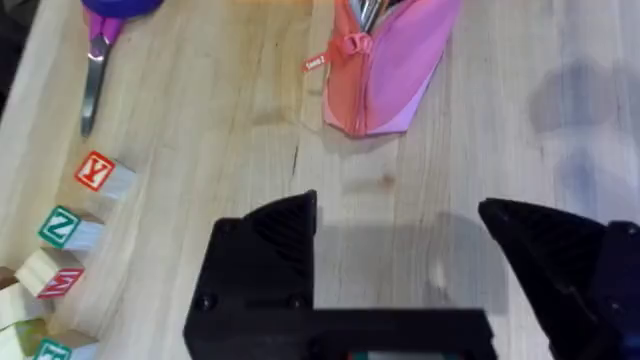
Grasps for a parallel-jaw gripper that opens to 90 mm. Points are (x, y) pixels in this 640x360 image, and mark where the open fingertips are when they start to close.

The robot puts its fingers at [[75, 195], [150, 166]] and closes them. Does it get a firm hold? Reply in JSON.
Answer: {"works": true}

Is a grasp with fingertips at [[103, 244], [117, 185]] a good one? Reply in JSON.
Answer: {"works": false, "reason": "finger_hits_object"}

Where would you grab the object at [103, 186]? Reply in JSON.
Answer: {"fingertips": [[85, 199], [138, 157]]}

